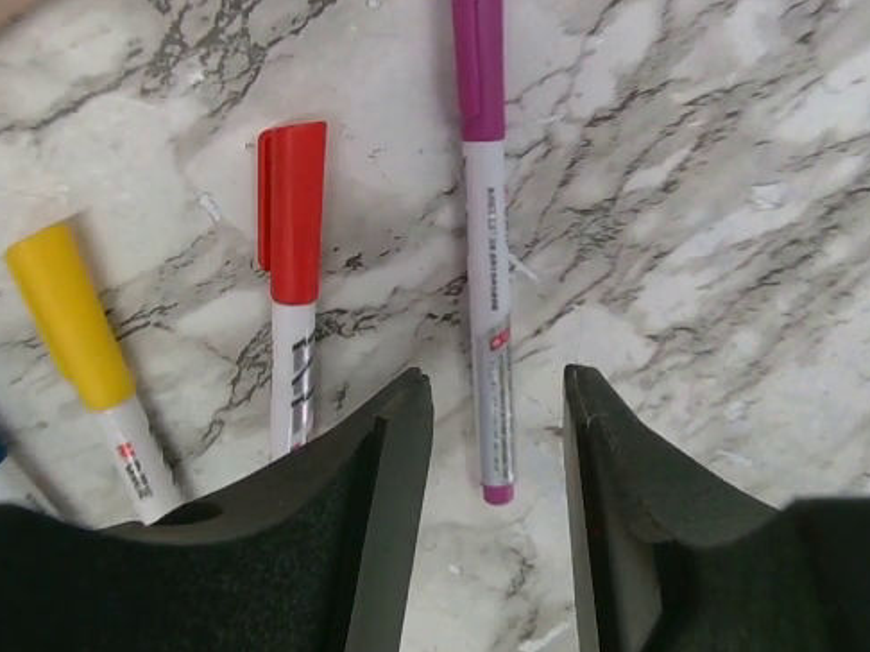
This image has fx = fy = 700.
how big is the red cap at (290, 151) lengthwise
A. 18 millimetres
B. 40 millimetres
B
width of the red cap at (290, 151) in millimeters?
14 millimetres
For this image, determine the depth of the red cap at (290, 151).
A. 91 millimetres
B. 151 millimetres
B
